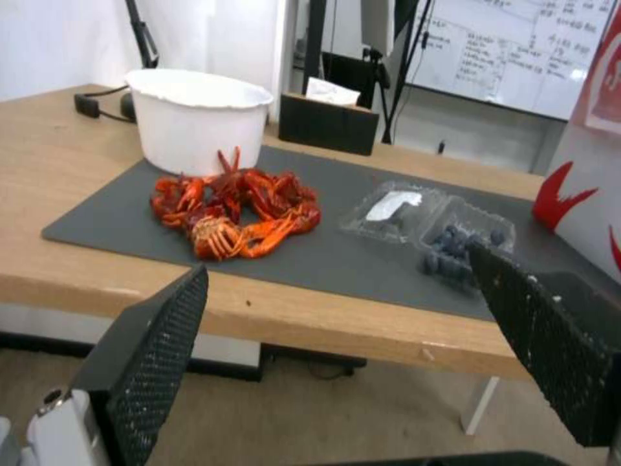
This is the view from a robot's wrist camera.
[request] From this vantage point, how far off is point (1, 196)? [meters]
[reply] 0.349 meters.
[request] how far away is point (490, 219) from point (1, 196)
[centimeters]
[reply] 63.7 centimeters.
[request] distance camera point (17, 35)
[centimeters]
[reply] 77.3 centimeters.
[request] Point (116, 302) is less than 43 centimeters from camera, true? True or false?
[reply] True.
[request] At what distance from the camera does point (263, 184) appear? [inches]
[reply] 16.9 inches.
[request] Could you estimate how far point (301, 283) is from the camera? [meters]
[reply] 0.321 meters.
